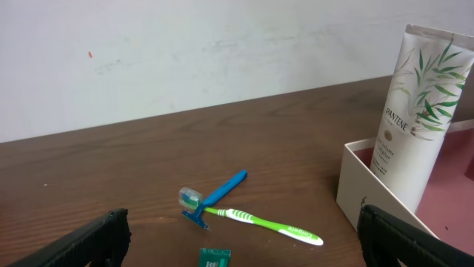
Is the white Pantene tube closer to the image's left edge than to its right edge?
=> no
Moving the white Pantene tube the greatest distance sideways to touch a side border, which border, right or left, would it touch?
=> left
